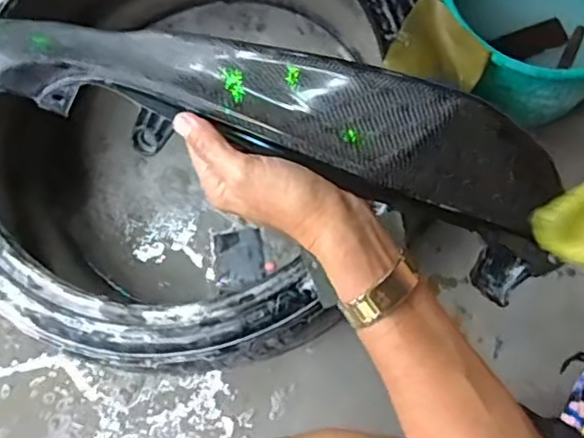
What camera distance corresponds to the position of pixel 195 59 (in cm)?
39.6

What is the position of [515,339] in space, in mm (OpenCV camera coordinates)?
(313, 167, 836)

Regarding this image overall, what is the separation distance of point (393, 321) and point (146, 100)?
21.1 centimetres

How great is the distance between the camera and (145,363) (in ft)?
2.184

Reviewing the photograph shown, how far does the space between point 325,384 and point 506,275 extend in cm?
46.2

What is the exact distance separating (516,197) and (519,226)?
2.6 centimetres

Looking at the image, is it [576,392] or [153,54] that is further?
[576,392]

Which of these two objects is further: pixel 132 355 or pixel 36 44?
pixel 132 355

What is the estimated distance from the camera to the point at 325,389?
843 millimetres

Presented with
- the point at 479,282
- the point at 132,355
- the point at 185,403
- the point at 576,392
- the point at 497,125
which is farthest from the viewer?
the point at 185,403

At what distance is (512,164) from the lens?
15.84 inches

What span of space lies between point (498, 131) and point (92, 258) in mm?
725

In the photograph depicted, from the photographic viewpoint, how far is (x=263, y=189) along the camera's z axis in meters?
0.366

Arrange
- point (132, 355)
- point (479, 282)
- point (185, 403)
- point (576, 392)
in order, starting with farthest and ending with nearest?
point (185, 403) > point (132, 355) > point (576, 392) > point (479, 282)

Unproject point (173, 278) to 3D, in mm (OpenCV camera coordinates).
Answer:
(-171, 85, 917)

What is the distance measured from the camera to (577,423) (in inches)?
21.64

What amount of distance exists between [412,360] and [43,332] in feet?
1.500

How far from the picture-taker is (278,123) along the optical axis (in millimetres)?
391

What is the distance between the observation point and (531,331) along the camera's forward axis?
32.66 inches

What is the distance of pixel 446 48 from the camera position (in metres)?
0.690

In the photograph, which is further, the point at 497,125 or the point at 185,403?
the point at 185,403

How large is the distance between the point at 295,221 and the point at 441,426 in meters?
0.154

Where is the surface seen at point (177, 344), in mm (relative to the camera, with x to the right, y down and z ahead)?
(-117, 129, 654)
